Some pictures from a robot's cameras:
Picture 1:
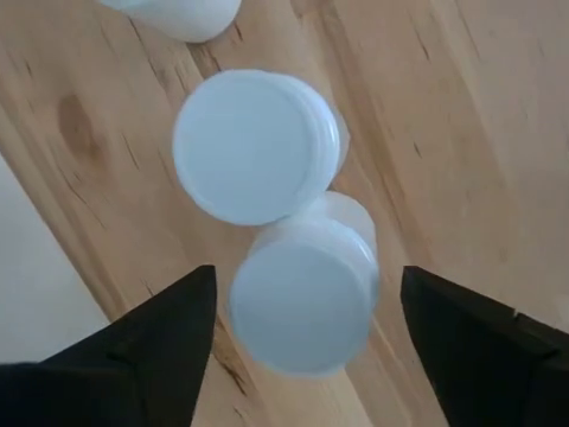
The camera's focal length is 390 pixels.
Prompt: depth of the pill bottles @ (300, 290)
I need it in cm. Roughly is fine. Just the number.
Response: 9

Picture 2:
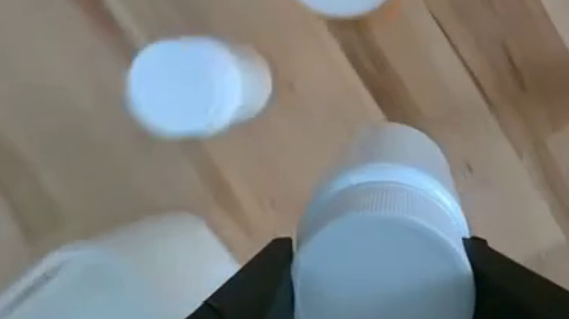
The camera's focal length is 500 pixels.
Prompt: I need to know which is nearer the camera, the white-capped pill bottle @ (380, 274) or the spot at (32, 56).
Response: white-capped pill bottle @ (380, 274)

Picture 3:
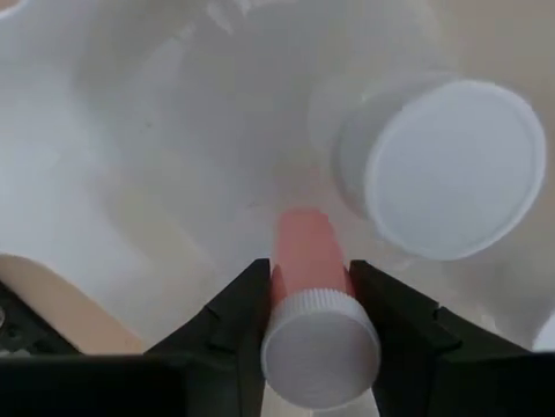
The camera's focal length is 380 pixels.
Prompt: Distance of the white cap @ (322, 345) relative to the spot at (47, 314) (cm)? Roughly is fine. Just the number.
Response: 16

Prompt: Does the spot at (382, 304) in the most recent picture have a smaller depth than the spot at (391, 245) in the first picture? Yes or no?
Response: Yes

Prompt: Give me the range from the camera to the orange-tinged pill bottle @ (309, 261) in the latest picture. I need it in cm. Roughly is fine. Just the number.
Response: 10

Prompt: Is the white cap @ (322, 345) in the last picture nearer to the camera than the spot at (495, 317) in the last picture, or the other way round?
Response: white cap @ (322, 345) in the last picture

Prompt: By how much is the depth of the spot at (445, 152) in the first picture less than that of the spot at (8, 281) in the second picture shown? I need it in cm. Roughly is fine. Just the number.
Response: 16

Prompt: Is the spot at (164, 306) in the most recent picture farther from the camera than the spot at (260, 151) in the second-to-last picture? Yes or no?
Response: No

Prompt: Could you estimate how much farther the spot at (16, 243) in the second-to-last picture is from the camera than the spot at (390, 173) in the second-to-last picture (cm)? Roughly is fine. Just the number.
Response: 20

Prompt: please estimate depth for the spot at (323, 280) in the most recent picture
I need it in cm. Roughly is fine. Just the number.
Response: 9

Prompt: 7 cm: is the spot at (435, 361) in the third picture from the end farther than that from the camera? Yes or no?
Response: Yes

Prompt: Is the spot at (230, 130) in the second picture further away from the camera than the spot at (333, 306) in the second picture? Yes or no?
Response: Yes

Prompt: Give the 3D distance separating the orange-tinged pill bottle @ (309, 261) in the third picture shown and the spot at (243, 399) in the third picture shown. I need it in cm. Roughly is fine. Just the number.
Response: 4

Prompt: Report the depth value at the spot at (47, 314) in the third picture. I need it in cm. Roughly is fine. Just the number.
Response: 17

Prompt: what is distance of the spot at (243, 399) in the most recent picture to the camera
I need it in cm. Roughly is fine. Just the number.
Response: 7

